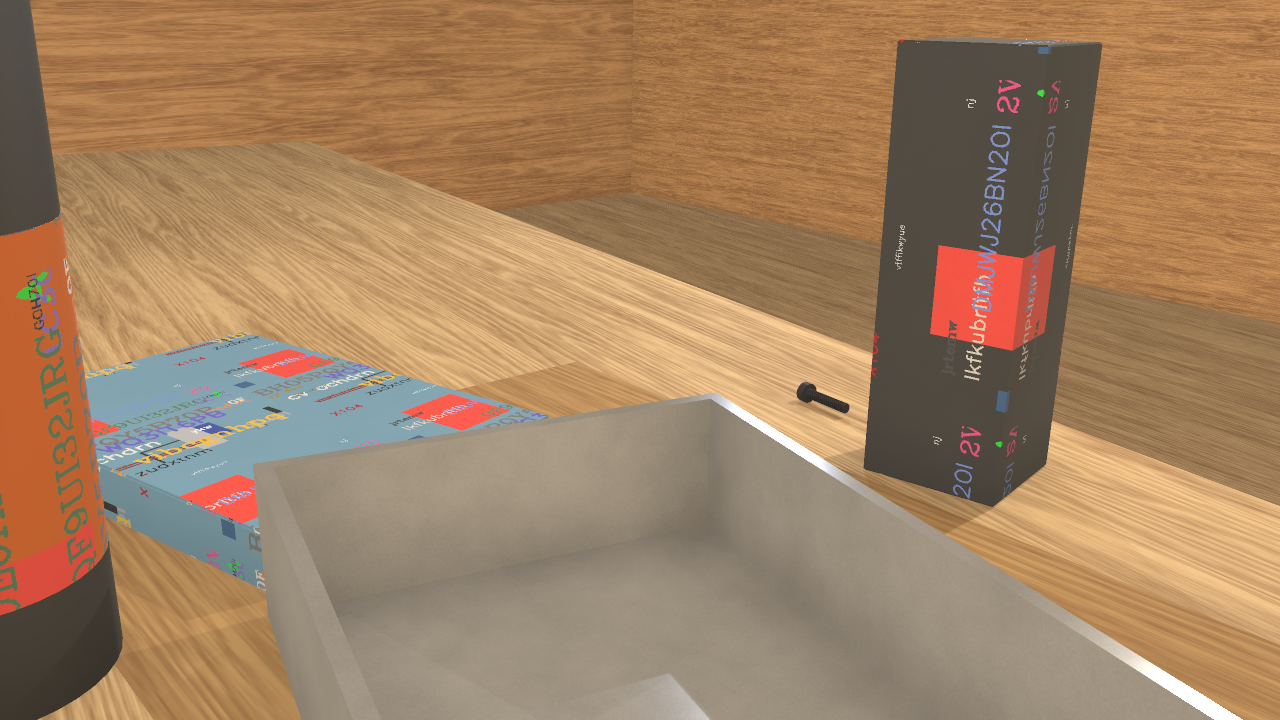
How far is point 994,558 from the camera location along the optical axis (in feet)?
1.553

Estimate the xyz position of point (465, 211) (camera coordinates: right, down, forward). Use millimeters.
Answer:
(-189, -161, 1217)

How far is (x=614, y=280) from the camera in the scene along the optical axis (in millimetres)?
930

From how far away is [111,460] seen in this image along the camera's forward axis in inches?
19.53

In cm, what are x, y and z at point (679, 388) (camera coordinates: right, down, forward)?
(2.4, 1.7, 67.5)

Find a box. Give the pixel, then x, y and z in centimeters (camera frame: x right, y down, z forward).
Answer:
(977, 258), at (14.9, -4.5, 49.8)

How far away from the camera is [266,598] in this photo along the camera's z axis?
419mm

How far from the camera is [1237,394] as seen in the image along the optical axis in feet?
8.224

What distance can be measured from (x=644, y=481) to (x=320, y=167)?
1.165m

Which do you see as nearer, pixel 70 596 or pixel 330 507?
pixel 70 596

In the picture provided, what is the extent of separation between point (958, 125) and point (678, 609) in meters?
0.241

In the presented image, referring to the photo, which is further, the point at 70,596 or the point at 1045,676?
the point at 70,596

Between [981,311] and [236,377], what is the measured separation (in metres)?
0.385

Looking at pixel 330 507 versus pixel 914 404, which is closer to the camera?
pixel 330 507

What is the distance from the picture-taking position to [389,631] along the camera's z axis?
1.336 ft

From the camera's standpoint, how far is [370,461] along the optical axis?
0.416 metres

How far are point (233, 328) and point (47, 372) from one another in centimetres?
45.0

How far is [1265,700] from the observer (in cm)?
37.9
